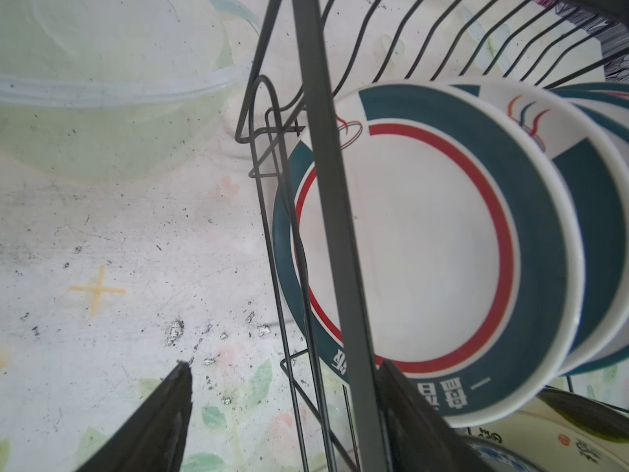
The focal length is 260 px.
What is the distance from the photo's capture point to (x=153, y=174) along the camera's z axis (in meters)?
0.191

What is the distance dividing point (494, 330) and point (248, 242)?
0.169 metres

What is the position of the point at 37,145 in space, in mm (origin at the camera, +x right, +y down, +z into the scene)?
(-190, -58, 159)

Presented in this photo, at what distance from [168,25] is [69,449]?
30.0 cm

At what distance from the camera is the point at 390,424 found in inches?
3.41

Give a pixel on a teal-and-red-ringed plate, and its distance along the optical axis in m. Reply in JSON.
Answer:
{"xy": [427, 245], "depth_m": 0.151}

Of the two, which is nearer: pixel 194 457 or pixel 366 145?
pixel 366 145

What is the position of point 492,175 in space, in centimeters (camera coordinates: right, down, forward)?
(7.5, -2.5, 12.2)

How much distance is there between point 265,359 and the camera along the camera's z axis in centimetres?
22.2

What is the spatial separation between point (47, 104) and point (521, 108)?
29.2 centimetres

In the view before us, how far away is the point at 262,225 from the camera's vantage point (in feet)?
0.750

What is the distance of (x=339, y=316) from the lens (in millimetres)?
84

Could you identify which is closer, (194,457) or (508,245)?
(508,245)

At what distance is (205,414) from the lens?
0.197 meters

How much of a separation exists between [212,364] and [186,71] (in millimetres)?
225

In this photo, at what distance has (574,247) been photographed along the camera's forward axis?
0.344 feet

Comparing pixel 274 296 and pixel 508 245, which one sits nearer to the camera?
pixel 508 245

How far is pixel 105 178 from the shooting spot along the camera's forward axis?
6.95 inches
